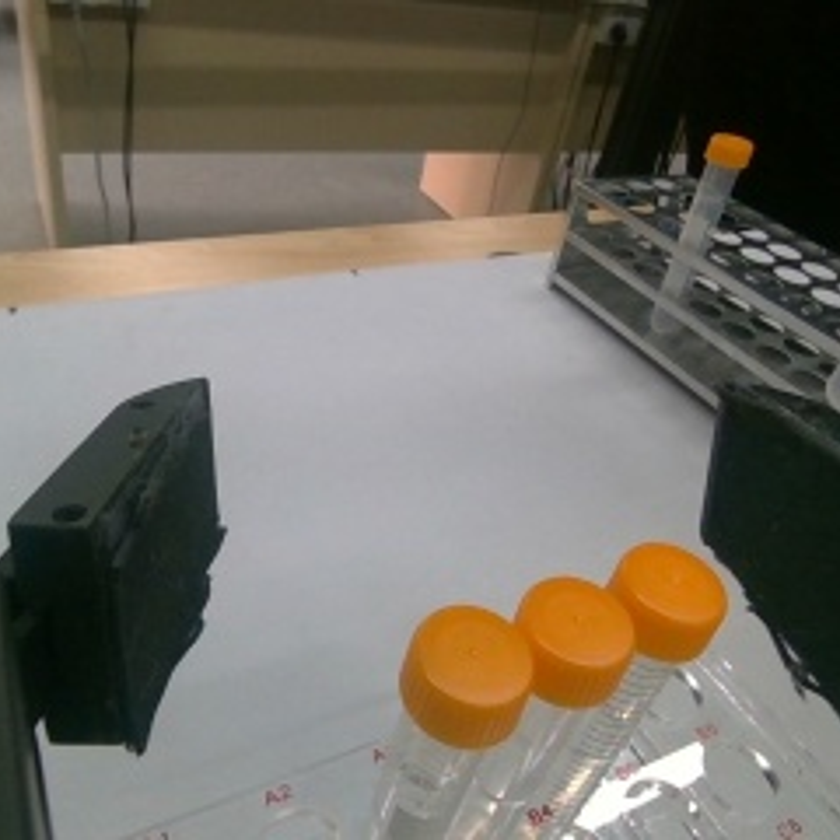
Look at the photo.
The cap @ [666, 586] is roughly 0.020 meters across.
Of the cap @ [666, 586] and the orange-capped tube @ [470, 663], the camera is closer to the orange-capped tube.
